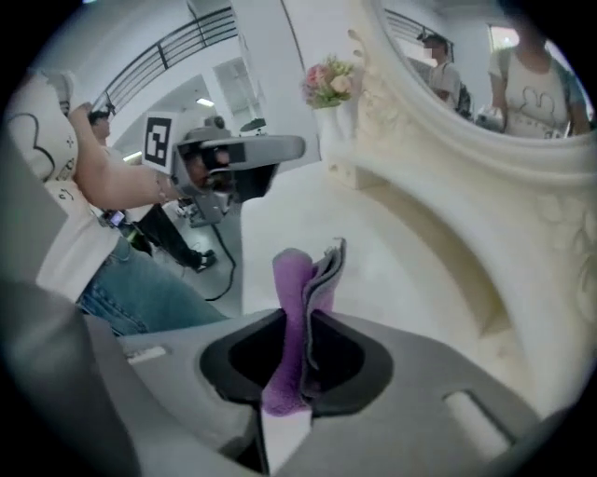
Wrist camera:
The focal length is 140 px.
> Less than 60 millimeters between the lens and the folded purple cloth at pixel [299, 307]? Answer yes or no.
no
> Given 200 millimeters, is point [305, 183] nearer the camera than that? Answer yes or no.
no
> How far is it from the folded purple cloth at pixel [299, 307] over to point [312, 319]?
13 millimeters
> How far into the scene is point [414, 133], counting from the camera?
200 millimeters
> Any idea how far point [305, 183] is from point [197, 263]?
1608 millimeters
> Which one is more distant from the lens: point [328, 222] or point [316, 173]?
point [316, 173]
